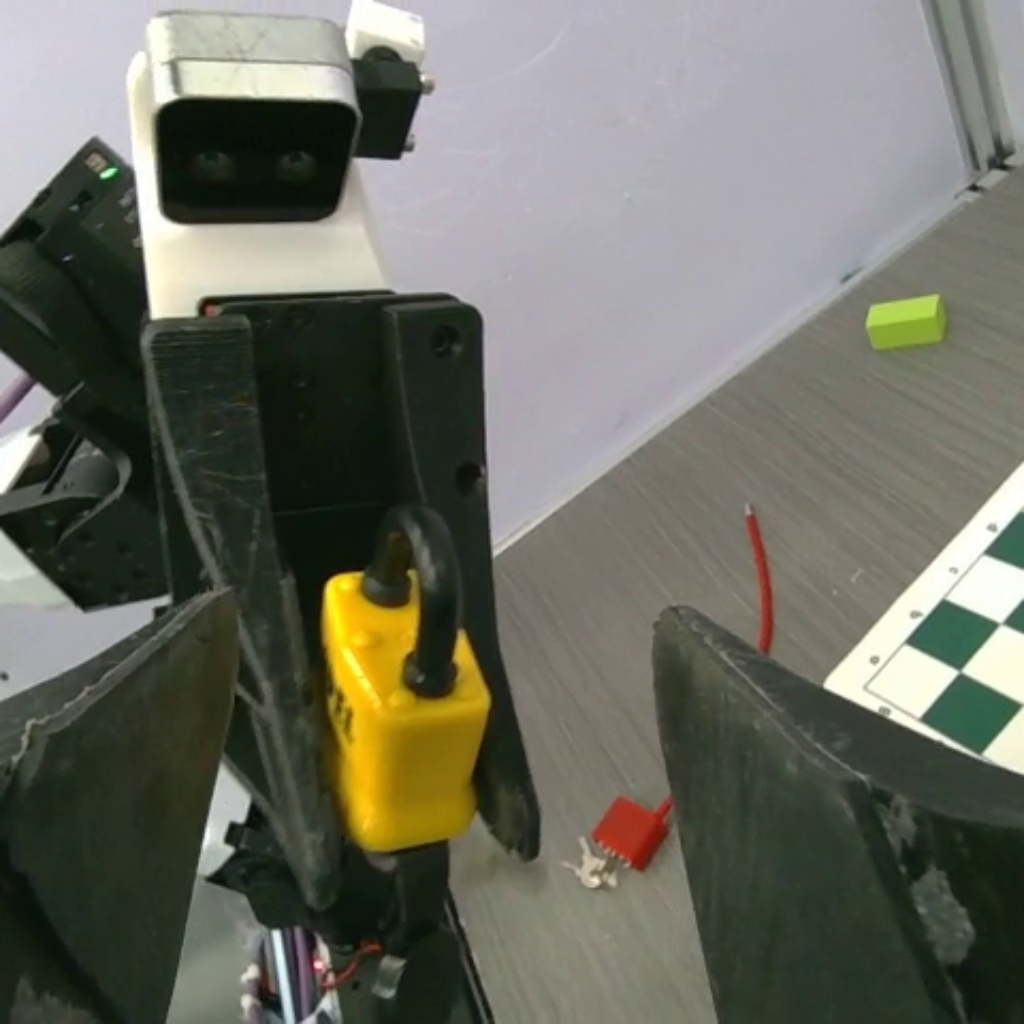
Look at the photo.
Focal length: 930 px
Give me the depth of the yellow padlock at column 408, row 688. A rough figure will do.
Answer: 0.17 m.
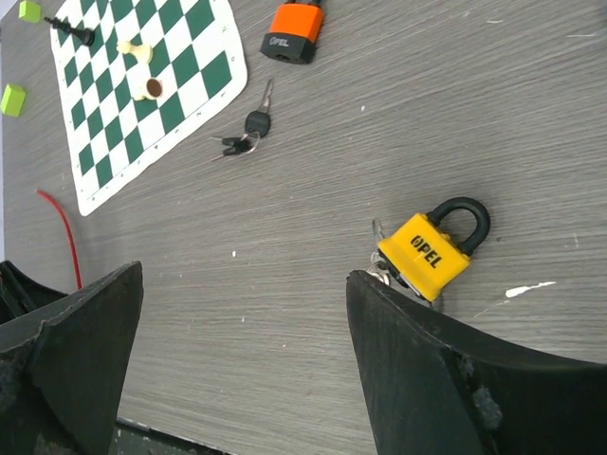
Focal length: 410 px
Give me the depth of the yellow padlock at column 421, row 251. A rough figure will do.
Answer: 0.26 m.
